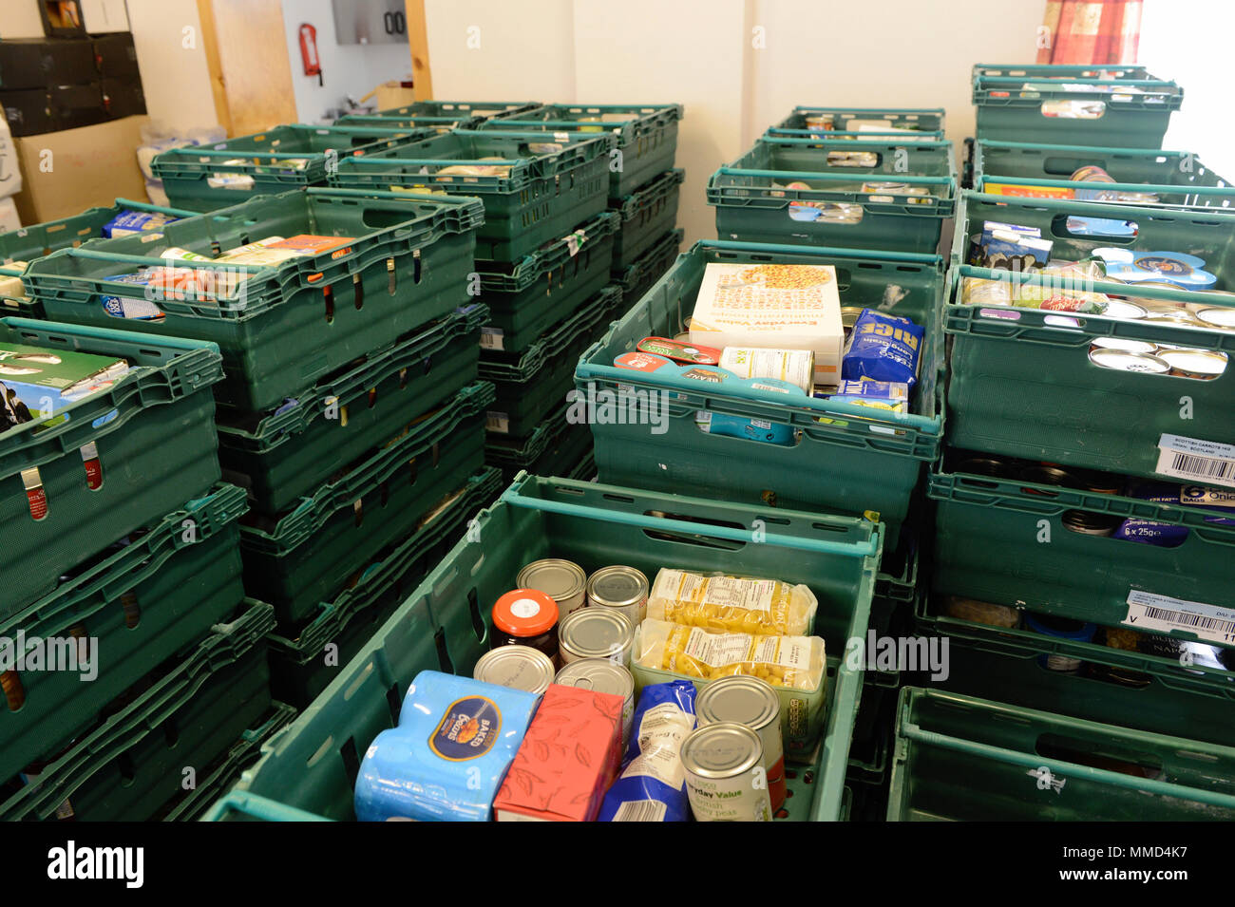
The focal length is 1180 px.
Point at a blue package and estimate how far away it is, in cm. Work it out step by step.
Location: (444, 750)
Opposite edges: (359, 820), (522, 691)
Size in the image = √((522 − 359)² + (820 − 691)²) = 208 px
Actual size ≈ 16.2 cm
Depth = focal length × actual size ÷ size in the image = 1180 × 16.2 ÷ 208 = 91.9 cm
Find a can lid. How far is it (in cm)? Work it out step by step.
Location: (515, 668)
Opposite edges: (476, 664), (552, 672)
Size in the image = √((552 − 476)² + (672 − 664)²) = 76 px
Actual size ≈ 6.8 cm
Depth = focal length × actual size ÷ size in the image = 1180 × 6.8 ÷ 76 = 105.6 cm
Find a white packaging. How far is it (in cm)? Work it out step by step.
Location: (772, 311)
Opposite edges: (698, 296), (841, 326)
Size in the image = √((841 − 698)² + (326 − 296)²) = 146 px
Actual size ≈ 18.2 cm
Depth = focal length × actual size ÷ size in the image = 1180 × 18.2 ÷ 146 = 147.1 cm
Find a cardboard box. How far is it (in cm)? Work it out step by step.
Location: (563, 759)
Opposite edges: (523, 821), (605, 693)
Size in the image = √((605 − 523)² + (821 − 693)²) = 152 px
Actual size ≈ 11.7 cm
Depth = focal length × actual size ÷ size in the image = 1180 × 11.7 ÷ 152 = 90.8 cm
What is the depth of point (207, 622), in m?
1.297
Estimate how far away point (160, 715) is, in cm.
123.1
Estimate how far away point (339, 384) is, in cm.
143.0
